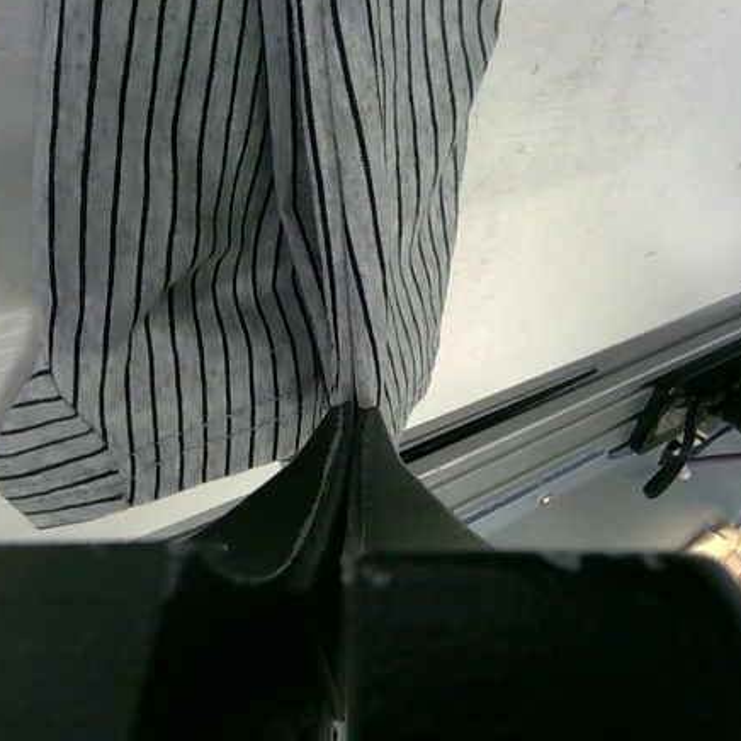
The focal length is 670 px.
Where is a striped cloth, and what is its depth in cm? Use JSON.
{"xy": [259, 87], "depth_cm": 15.1}
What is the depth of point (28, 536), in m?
0.201
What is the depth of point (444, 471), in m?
0.331
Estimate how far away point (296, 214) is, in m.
0.168
